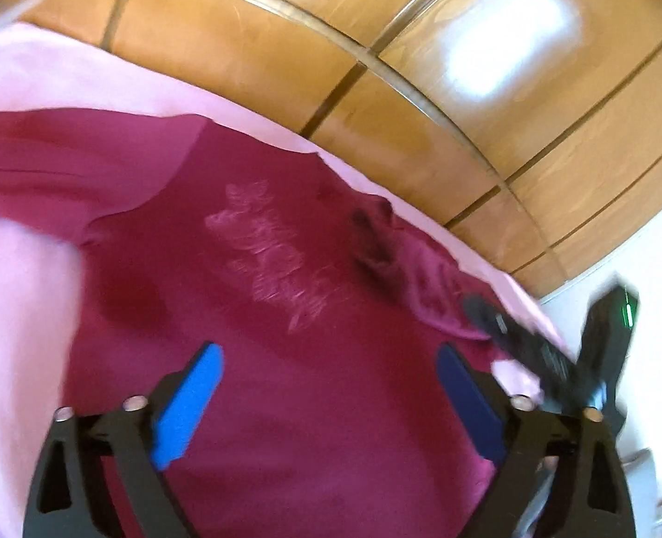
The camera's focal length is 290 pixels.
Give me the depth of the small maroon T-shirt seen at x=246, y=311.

Close to 17.2cm.

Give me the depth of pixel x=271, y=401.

Close to 14.8cm.

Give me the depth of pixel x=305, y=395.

Close to 16.3cm.

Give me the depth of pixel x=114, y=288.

Close to 12.0cm.

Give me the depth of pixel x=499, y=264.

Close to 77.1cm.

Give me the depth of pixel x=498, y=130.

Close to 41.1cm.

